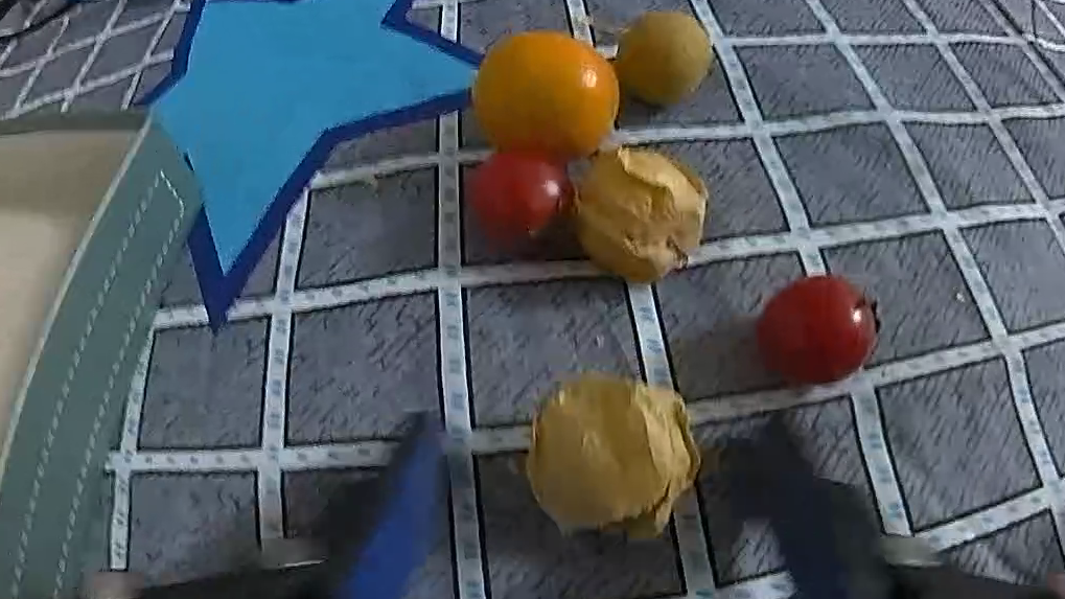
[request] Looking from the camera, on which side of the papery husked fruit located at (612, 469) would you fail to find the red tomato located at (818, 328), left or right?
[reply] left
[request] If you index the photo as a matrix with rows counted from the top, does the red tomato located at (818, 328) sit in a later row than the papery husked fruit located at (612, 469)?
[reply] no
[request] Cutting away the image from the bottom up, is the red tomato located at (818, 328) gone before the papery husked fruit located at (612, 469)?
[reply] no
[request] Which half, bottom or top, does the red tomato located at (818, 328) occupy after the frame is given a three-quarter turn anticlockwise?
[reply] bottom
